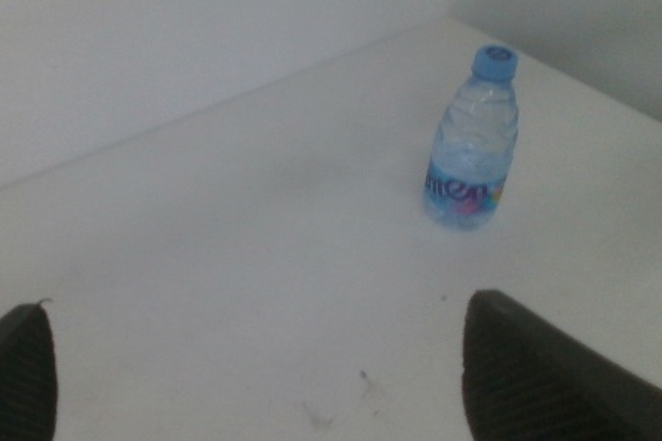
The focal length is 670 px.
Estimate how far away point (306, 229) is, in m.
0.604
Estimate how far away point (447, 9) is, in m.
0.896
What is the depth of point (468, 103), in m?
0.528
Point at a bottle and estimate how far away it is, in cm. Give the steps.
Location: (477, 135)
Edge pixels: (454, 226), (499, 46)
Size in the image = sqrt((499 - 454)^2 + (226 - 46)^2) = 186 px
True size: about 16.0 cm
Distance = focal length * true size / size in the image = 670 * 16.0 / 186 = 57.6 cm
